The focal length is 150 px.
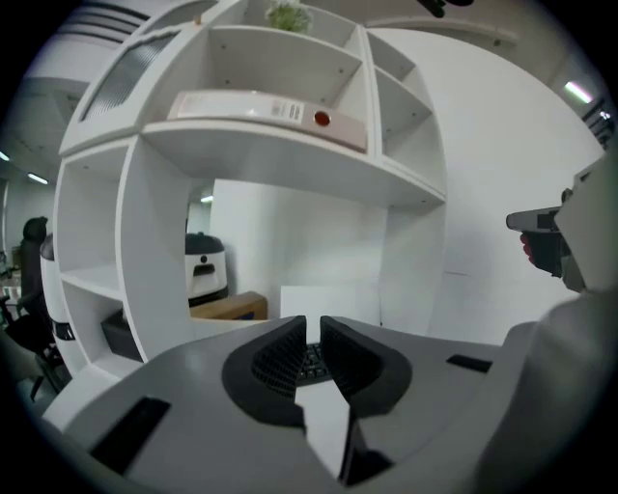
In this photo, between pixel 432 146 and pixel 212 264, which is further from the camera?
pixel 212 264

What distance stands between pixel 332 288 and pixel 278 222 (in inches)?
23.10

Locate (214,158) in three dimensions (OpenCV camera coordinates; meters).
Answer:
(-0.187, -0.171, 0.233)

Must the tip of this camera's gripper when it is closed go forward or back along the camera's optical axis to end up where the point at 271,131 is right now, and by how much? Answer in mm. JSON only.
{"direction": "forward", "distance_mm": 62}

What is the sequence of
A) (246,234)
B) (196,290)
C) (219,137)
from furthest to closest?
(246,234) → (196,290) → (219,137)

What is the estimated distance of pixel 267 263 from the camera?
97.8 cm

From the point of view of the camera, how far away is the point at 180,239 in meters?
0.305

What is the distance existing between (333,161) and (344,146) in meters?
0.037

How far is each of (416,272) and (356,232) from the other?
1.064 ft

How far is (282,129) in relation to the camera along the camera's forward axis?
0.176 meters

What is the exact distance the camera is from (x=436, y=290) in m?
0.334

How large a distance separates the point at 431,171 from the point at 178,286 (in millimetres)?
789

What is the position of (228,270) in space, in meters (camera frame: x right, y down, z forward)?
(-0.767, 0.240, 1.259)

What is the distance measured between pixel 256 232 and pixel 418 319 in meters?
1.049

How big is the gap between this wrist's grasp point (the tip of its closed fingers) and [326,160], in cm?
24.3

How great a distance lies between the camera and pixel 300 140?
18.6 centimetres

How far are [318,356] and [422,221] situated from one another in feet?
1.710

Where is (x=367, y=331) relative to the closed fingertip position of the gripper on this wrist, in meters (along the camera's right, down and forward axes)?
(0.026, -0.002, -0.034)

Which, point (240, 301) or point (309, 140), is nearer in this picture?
point (309, 140)

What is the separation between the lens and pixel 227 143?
186 mm

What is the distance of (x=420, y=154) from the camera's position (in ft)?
1.213

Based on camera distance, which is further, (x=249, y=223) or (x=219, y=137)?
(x=249, y=223)

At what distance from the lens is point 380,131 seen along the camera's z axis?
0.749 ft

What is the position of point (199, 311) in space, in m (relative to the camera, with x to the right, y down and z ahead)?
(-0.591, 0.354, 0.632)

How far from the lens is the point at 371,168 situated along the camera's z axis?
242 mm

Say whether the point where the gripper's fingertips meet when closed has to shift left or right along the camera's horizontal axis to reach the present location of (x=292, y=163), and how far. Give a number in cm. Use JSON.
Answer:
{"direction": "left", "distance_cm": 4.2}

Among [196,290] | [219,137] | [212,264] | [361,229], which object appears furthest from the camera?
[212,264]
